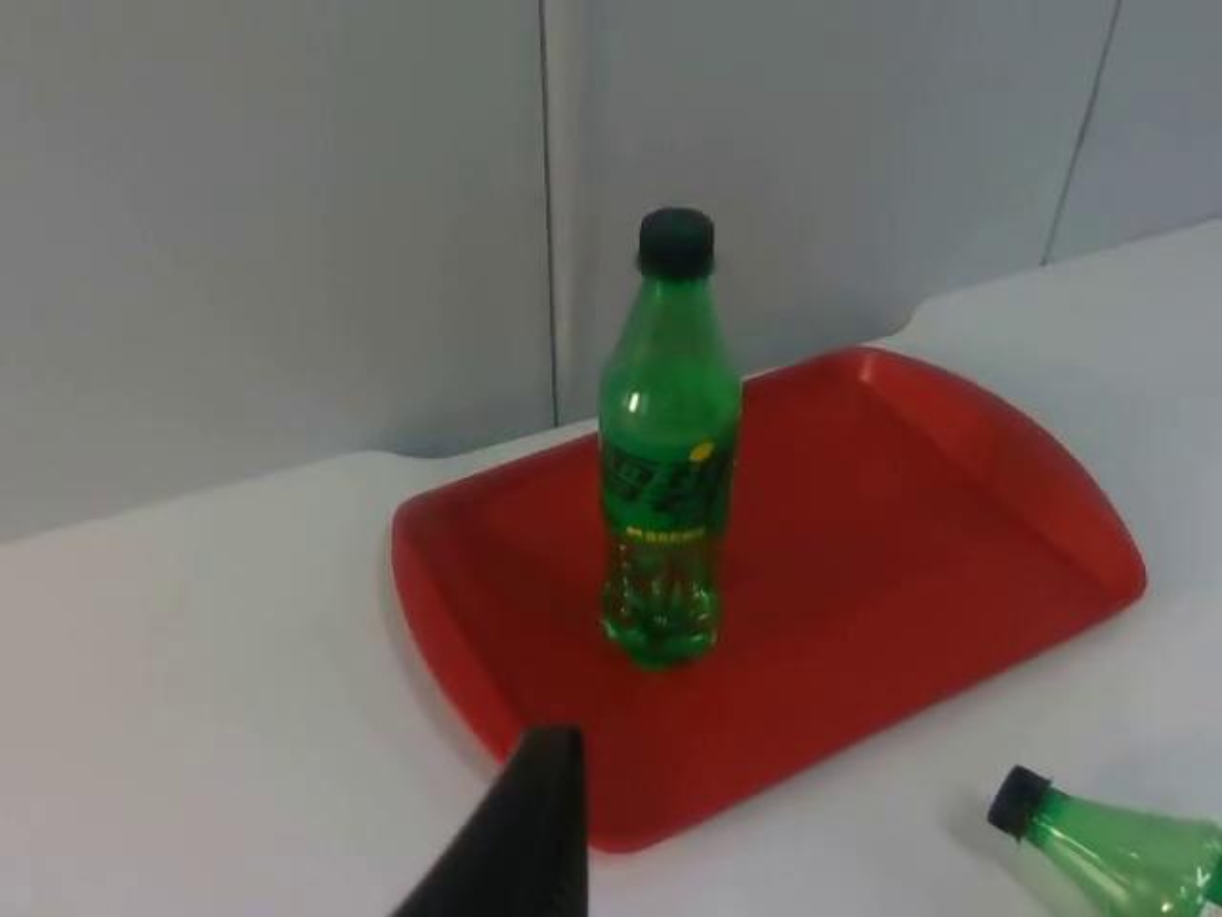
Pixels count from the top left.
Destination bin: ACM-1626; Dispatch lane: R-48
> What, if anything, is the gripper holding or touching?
The gripper does not appear to be holding anything.
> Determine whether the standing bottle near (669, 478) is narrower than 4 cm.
no
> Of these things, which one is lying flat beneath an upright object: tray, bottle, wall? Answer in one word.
Tray
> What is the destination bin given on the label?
ACM-1626
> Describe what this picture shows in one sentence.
A green bottle with a dark cap stands on a red tray on a white surface, with another green bottle lying on its side nearby and grey panels behind.
